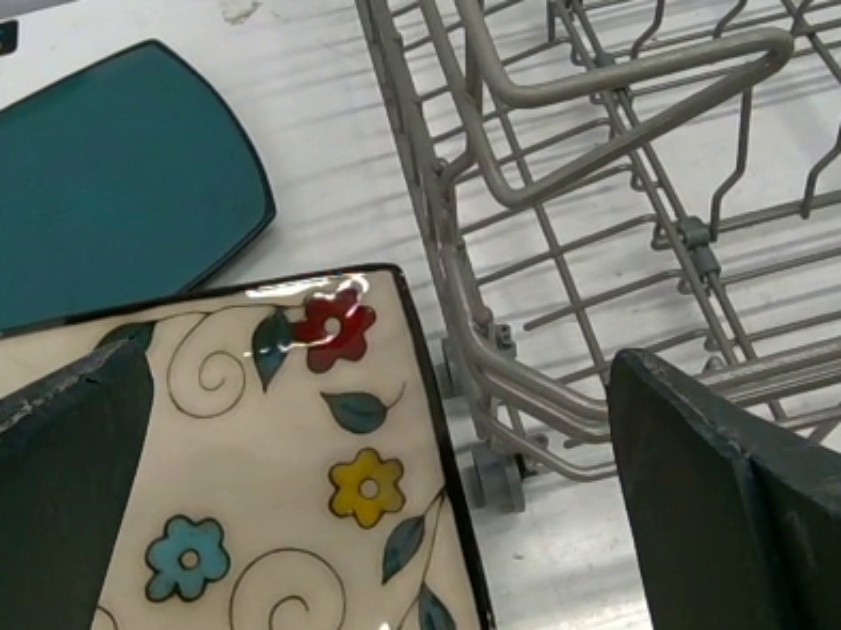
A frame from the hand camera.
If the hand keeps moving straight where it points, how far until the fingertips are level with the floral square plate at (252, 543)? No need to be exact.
5 cm
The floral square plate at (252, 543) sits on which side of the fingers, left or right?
Left
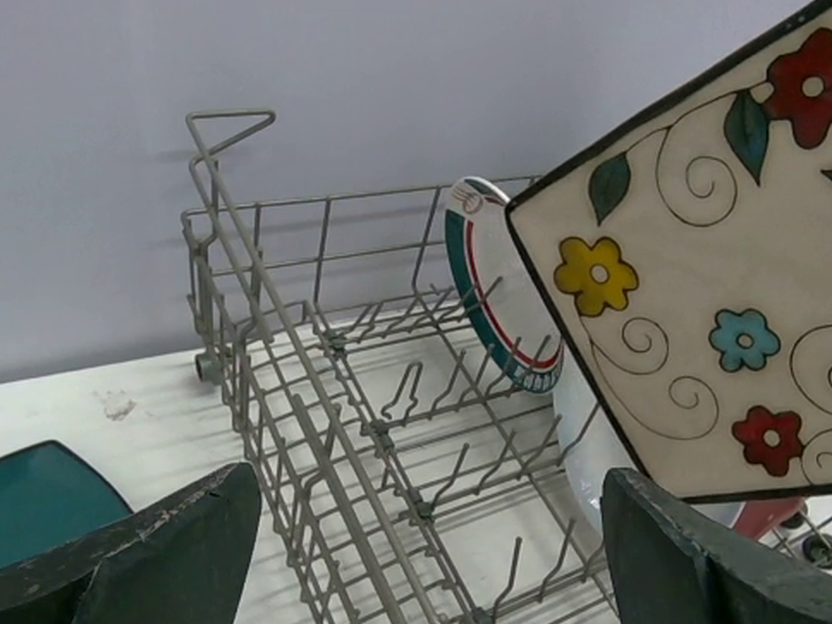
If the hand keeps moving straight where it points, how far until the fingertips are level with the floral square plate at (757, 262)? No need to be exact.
17 cm
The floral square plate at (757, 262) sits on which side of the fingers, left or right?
Right
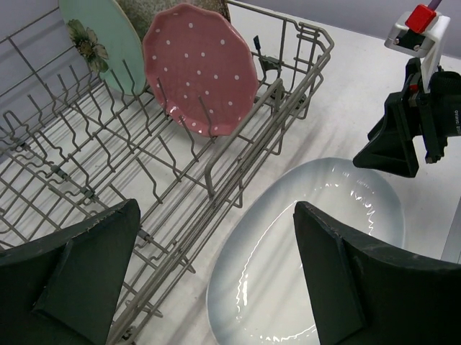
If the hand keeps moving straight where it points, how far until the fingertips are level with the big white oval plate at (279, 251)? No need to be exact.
9 cm
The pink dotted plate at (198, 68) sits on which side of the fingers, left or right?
Left
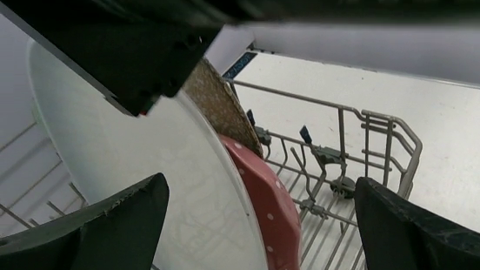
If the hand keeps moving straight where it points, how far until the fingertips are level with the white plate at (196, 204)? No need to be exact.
5 cm
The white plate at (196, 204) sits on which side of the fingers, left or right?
Left
